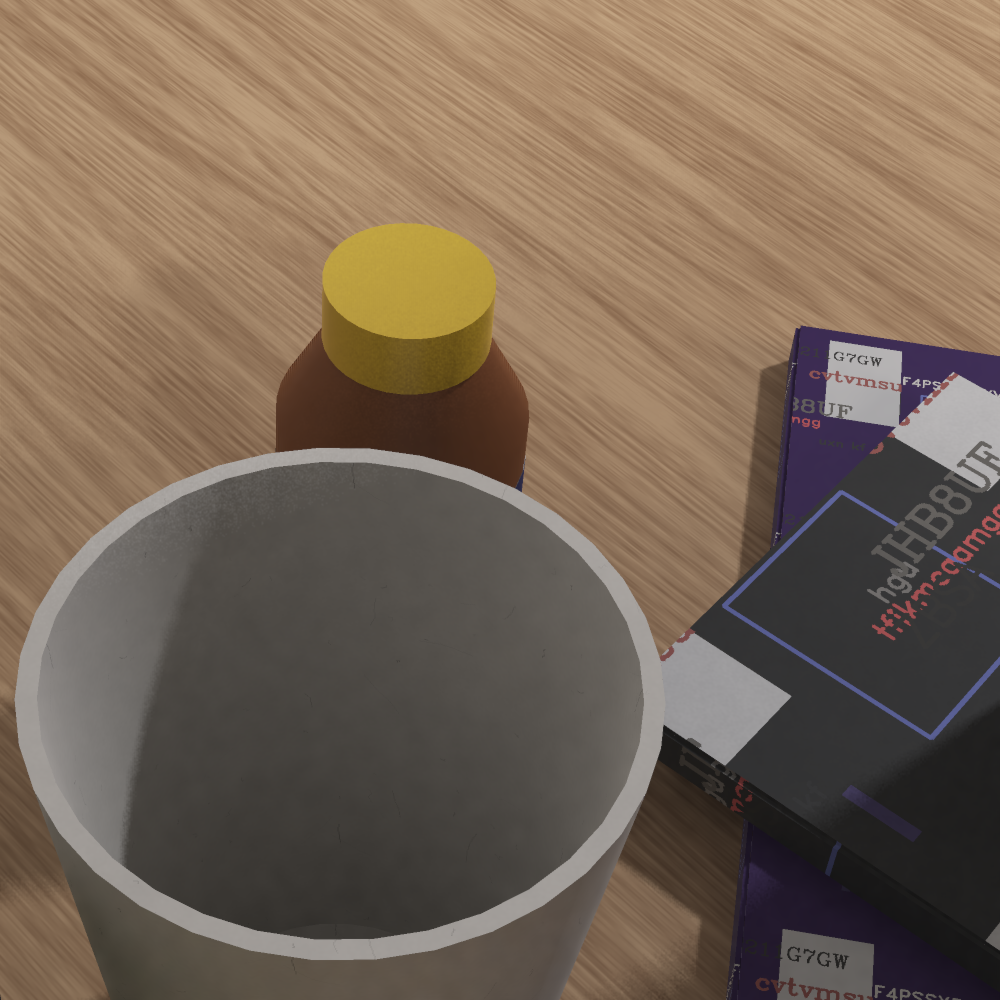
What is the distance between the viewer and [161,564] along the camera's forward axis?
0.34 m

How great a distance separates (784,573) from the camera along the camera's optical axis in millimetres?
455

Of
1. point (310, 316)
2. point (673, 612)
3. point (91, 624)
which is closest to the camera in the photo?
point (91, 624)

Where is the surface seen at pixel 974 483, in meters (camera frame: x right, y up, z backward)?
(0.100, 0.003, -0.477)

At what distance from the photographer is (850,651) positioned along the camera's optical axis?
0.44 m

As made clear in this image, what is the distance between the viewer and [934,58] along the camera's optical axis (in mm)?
616

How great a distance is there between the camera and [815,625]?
447 mm

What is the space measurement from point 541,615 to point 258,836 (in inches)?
3.07

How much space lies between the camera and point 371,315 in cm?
38.1

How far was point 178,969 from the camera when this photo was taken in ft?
0.98

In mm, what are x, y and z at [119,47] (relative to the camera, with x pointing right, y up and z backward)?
(-101, 120, -595)

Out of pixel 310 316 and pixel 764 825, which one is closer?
pixel 764 825

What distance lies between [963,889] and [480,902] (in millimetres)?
88

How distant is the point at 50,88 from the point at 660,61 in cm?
16.2

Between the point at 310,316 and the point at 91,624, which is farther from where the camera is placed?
the point at 310,316

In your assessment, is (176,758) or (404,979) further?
(176,758)

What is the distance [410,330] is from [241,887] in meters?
0.10

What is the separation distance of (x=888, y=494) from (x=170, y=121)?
0.22 metres

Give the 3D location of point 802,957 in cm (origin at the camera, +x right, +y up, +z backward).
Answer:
(5.4, -8.2, -40.5)

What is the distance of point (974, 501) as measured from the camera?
18.62 inches

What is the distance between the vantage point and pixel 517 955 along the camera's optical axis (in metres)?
0.30

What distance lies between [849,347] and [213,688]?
21.0 centimetres

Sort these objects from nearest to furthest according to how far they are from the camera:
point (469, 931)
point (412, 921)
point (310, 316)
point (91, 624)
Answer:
1. point (469, 931)
2. point (91, 624)
3. point (412, 921)
4. point (310, 316)
